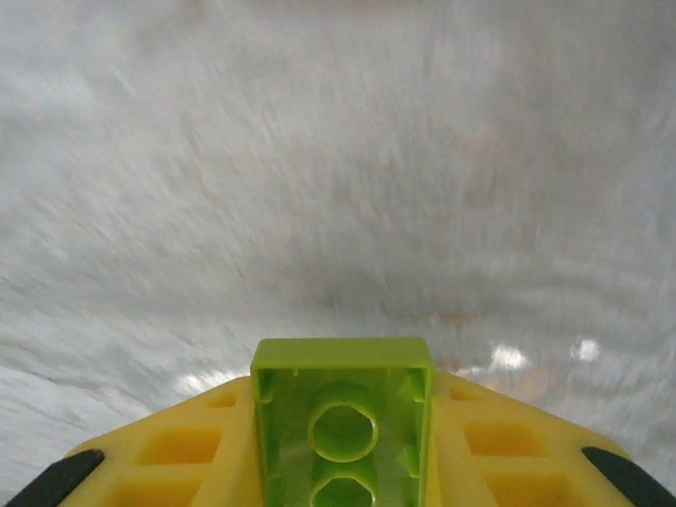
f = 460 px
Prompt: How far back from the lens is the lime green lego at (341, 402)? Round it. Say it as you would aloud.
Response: Eight centimetres.

